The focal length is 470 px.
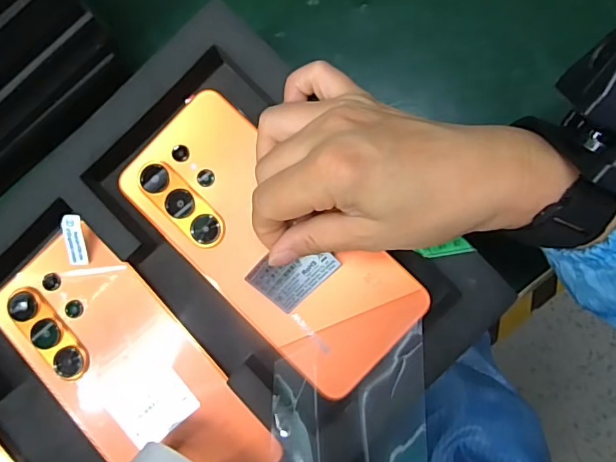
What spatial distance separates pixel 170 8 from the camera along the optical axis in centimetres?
31.0

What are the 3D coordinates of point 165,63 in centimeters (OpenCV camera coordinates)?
(-7.6, -8.9, 24.8)

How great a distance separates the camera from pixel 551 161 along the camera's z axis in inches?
7.78

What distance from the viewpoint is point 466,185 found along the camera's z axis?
0.637ft

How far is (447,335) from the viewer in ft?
0.764

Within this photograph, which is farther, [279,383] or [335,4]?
[335,4]

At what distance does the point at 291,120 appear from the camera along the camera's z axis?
22.0 cm

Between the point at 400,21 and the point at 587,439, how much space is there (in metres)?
1.001

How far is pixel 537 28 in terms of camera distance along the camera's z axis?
0.983ft

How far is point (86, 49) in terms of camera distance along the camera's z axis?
265 mm

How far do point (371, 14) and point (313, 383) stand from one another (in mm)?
235

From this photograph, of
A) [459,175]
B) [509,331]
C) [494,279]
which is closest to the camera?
[459,175]

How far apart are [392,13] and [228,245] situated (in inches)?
7.51

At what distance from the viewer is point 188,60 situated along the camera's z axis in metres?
0.249

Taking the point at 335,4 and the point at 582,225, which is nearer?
the point at 582,225

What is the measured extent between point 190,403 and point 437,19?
0.925ft

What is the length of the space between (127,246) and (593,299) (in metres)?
0.231

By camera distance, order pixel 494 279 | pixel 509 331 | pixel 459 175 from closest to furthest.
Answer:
pixel 459 175, pixel 494 279, pixel 509 331

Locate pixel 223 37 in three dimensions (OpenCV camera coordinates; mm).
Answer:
(-45, -103, 247)

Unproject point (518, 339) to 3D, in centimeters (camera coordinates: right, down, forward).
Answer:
(43.4, 22.4, 99.8)

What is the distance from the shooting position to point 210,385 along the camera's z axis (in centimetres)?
25.3

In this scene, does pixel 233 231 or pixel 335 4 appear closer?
pixel 233 231

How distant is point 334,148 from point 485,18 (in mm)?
191
